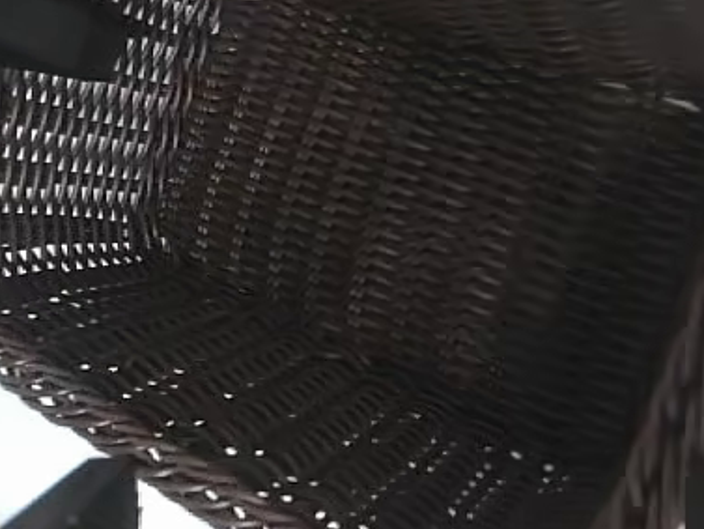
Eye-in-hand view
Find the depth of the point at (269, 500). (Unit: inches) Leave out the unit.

10.8

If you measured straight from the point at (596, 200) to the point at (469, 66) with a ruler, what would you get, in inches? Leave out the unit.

2.8

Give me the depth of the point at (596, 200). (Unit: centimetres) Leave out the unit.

32.4

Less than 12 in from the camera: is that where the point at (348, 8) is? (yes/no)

No.

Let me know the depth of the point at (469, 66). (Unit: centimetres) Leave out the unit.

35.3

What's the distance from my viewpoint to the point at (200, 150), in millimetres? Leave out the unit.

413

